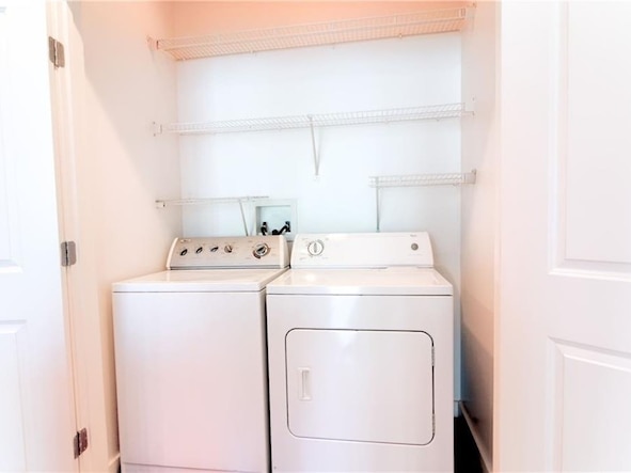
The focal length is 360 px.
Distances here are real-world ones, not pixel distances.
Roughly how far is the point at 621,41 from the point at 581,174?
0.31 metres

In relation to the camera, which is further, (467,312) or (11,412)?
(467,312)

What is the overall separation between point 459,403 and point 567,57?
188cm

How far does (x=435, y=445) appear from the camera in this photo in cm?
139

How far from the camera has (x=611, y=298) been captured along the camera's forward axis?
90cm

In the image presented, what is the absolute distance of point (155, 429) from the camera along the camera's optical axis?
1569 mm

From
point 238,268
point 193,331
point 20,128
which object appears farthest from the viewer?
point 238,268

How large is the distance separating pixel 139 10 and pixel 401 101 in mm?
1543

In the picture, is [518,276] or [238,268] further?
[238,268]

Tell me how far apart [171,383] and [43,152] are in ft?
3.38

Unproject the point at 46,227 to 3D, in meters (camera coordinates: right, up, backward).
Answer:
(-0.95, 0.03, -1.25)

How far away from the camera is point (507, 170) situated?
1032 mm

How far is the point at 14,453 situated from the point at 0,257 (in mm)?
706

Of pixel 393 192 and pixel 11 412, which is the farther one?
pixel 393 192

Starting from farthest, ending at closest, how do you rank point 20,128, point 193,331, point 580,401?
point 193,331
point 20,128
point 580,401

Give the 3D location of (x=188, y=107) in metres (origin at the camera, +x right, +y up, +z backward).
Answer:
(-0.83, 0.84, -2.33)

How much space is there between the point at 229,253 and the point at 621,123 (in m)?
1.73

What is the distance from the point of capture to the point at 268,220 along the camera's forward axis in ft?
7.49

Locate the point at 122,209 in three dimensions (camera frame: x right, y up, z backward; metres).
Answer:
(-0.95, 0.13, -1.75)

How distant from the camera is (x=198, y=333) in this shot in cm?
152

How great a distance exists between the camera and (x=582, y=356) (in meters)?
0.96

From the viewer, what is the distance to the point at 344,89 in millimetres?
2188

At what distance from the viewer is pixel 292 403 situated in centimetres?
148
